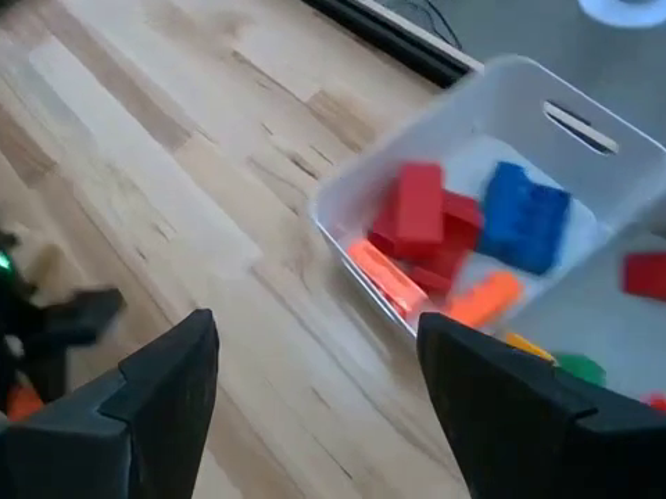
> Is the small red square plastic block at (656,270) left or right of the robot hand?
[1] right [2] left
1
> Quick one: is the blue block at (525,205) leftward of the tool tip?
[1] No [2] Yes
1
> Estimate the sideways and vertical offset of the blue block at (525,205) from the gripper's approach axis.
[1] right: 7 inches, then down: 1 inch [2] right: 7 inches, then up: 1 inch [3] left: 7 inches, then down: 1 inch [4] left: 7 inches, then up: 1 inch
1
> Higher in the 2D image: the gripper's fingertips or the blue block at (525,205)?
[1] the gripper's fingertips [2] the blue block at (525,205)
2
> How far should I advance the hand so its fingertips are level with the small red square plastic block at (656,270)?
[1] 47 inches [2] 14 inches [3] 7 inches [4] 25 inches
3
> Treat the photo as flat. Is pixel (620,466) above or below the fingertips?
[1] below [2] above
1
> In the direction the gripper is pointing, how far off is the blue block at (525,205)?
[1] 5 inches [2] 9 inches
2
